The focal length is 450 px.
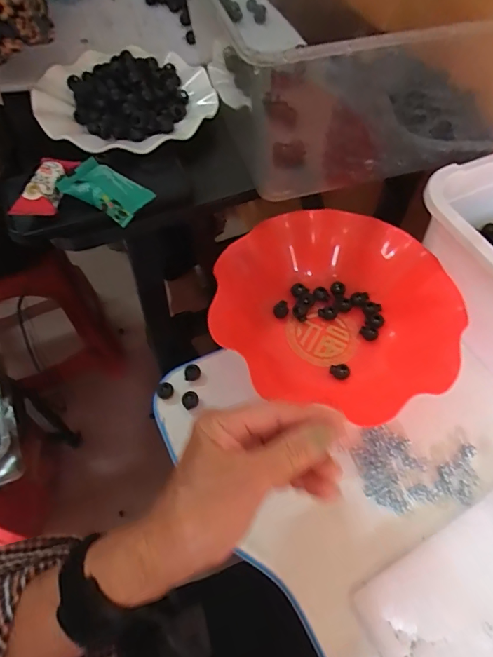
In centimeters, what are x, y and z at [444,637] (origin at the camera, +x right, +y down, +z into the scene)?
(14.2, 22.1, 32.2)

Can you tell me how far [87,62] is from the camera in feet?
1.680

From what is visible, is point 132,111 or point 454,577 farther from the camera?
point 132,111

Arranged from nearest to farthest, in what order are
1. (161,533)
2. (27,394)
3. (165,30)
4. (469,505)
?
(161,533) → (469,505) → (165,30) → (27,394)

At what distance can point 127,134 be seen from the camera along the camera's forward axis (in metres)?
0.442

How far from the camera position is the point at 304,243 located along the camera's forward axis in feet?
1.603

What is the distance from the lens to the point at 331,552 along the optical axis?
35.4cm

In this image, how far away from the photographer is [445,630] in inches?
12.76

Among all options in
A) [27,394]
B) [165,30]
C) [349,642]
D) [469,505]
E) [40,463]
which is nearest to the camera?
[349,642]

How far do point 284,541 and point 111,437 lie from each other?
31.60 inches

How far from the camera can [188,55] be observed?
1.876ft

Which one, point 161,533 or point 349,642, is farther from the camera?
point 349,642

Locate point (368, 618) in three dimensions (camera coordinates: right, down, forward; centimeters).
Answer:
(8.9, 21.3, 32.9)

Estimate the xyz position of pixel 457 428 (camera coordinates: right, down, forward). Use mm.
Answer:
(194, 92, 413)

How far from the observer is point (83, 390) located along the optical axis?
41.58 inches

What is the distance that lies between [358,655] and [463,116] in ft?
1.672

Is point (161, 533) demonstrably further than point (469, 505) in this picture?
No

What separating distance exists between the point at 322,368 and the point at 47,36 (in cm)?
46.2

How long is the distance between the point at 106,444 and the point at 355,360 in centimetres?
79.5

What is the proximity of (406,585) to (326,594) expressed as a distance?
0.062 meters

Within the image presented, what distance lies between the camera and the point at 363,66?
543 mm

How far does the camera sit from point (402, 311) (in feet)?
1.501

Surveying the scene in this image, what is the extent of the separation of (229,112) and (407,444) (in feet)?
1.220
